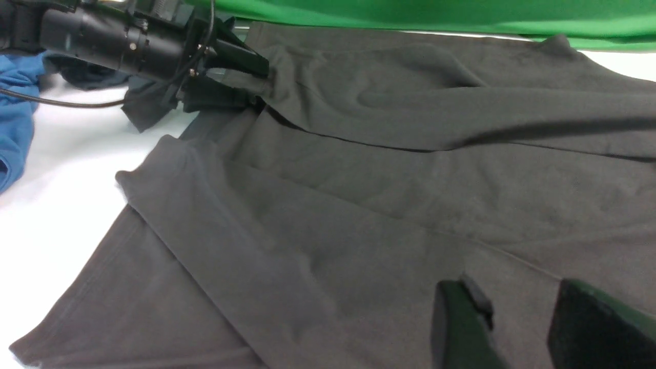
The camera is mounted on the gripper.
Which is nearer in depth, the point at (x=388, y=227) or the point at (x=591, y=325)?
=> the point at (x=591, y=325)
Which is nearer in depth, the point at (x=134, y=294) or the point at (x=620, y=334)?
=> the point at (x=620, y=334)
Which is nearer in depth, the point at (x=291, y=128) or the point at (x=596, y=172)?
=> the point at (x=596, y=172)
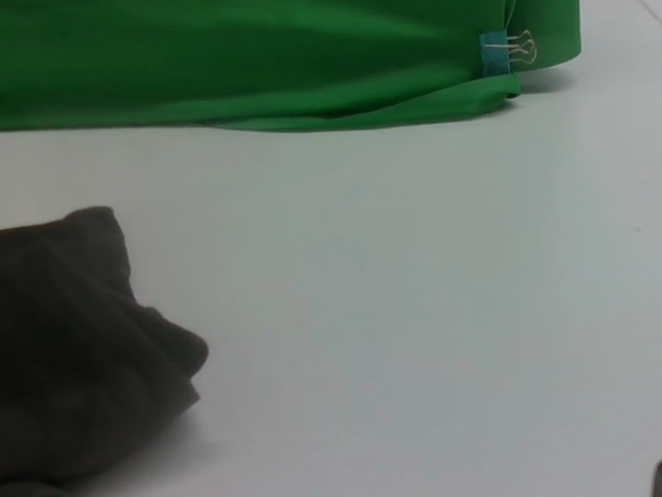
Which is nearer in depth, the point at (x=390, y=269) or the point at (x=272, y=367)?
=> the point at (x=272, y=367)
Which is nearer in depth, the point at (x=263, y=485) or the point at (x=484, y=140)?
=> the point at (x=263, y=485)
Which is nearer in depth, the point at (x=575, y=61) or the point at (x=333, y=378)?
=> the point at (x=333, y=378)
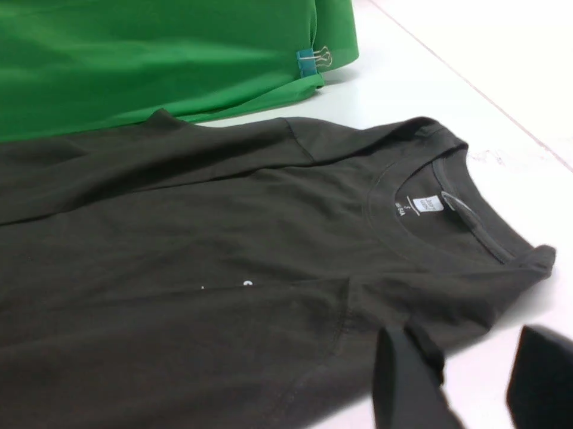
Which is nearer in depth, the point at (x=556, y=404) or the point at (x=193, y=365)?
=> the point at (x=556, y=404)
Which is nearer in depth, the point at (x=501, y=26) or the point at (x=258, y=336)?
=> the point at (x=258, y=336)
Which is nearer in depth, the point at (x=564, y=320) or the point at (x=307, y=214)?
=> the point at (x=564, y=320)
